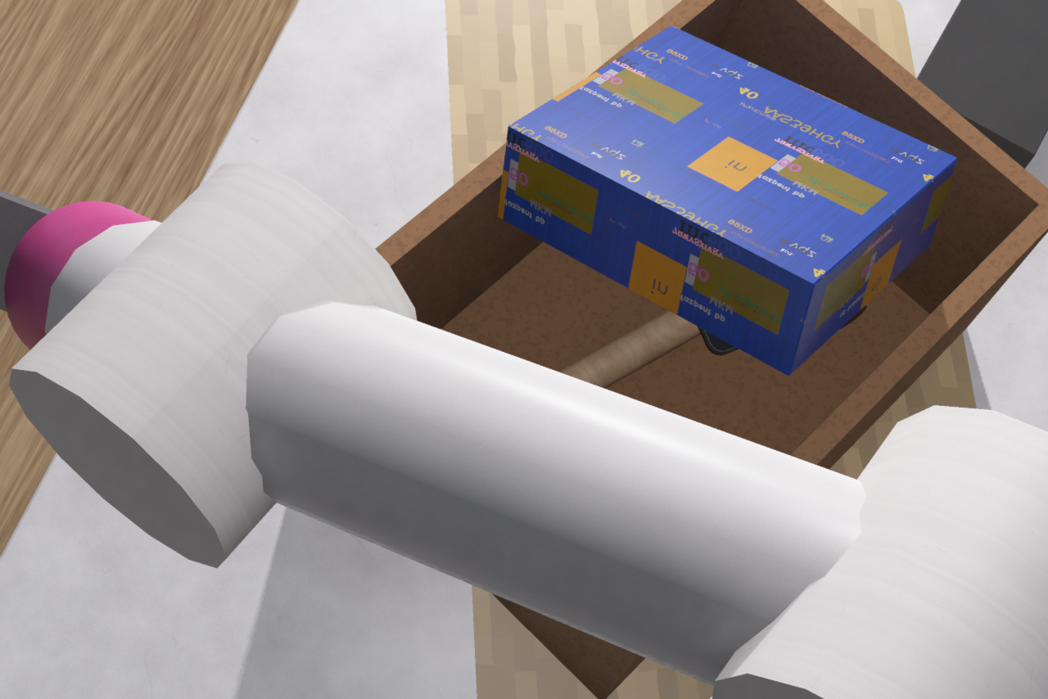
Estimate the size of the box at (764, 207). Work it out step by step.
Actual span: about 21.9 cm
Opposite edges: (557, 95), (894, 278)
Span in the image = sqrt((894 - 557)^2 + (278 - 95)^2) = 383 px
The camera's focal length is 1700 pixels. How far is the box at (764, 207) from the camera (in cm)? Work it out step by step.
Depth = focal length * actual span / span in the image = 1700 * 21.9 / 383 = 97.2 cm
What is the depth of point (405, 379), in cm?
50.9
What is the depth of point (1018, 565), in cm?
44.0
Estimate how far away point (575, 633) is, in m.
0.99
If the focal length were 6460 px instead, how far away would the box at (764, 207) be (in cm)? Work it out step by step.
Depth = focal length * actual span / span in the image = 6460 * 21.9 / 383 = 369.4 cm
